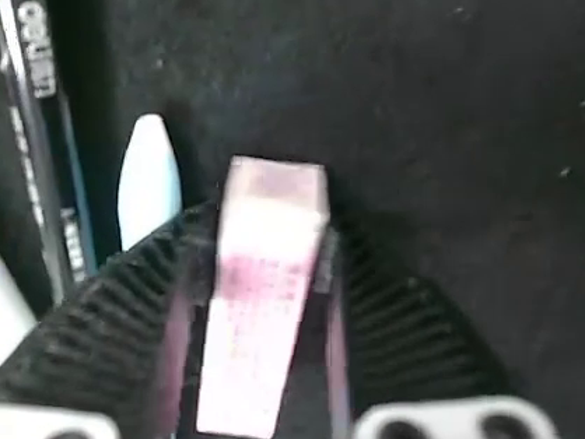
Q1. Can you tell how far the pink eraser at (251,344) is from the camera (cm)? Just the number.
A1. 12.7

Q2. Wider than 4 cm? I mean the pink eraser at (251,344).
A2. no

